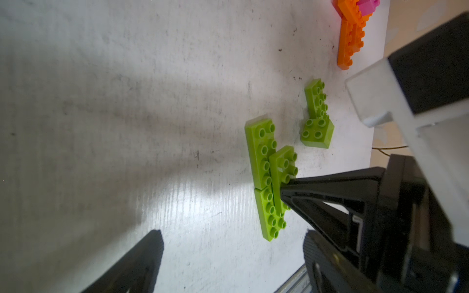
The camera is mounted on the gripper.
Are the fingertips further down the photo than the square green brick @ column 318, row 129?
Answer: Yes
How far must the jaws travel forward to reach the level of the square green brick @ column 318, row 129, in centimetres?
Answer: Approx. 13.7 cm
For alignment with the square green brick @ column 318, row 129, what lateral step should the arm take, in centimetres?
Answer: 11.1 cm right
